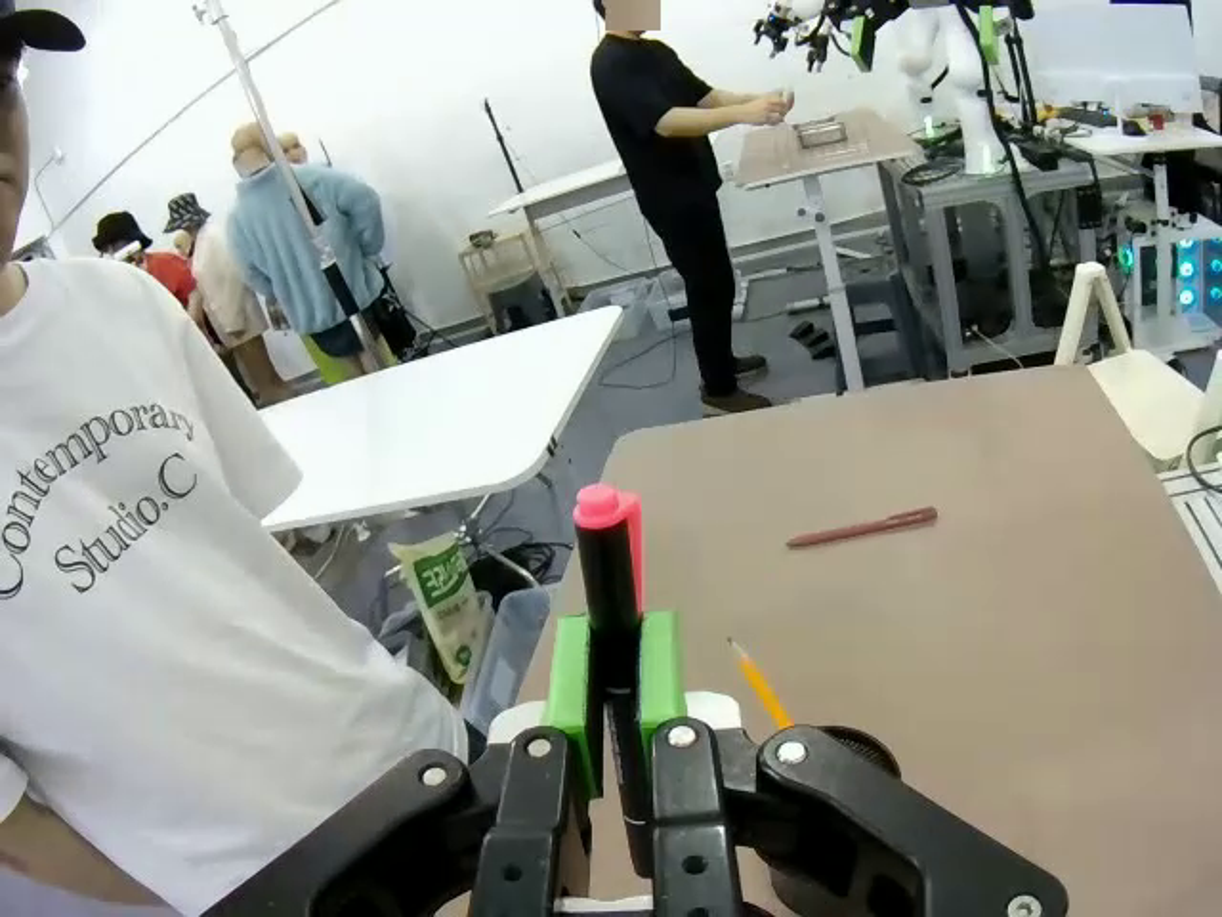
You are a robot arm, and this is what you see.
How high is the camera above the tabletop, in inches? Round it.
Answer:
The camera is at 17 inches.
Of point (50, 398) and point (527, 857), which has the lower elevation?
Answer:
It's point (527, 857).
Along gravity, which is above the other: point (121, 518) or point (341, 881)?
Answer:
It's point (341, 881).
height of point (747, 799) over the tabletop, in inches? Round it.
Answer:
Its height is 13 inches.
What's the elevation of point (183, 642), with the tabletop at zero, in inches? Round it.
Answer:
Its height is 8 inches.
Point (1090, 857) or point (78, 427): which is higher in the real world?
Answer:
It's point (78, 427).
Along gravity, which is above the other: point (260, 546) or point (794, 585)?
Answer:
Point (260, 546) is higher.
